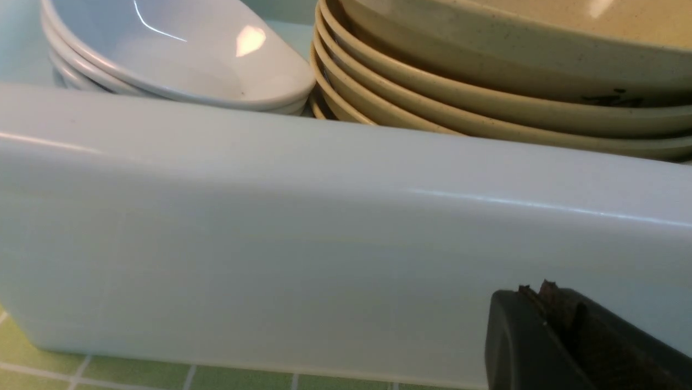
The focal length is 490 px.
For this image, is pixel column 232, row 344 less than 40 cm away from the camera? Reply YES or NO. YES
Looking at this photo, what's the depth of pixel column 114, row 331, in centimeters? About 21.3 cm
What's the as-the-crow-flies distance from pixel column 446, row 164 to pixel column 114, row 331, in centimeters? About 16.1 cm
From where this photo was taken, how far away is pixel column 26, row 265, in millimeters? About 176 mm
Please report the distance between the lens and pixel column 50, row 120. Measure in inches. About 5.4 in
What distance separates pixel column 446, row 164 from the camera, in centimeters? About 14.0 cm
